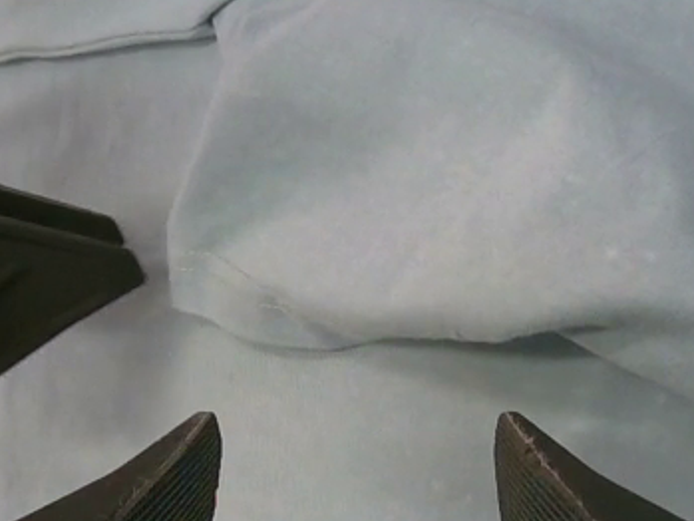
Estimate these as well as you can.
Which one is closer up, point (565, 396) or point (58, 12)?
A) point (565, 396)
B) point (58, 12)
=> A
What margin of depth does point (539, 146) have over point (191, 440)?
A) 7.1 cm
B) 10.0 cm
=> A
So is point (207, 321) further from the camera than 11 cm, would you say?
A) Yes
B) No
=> A
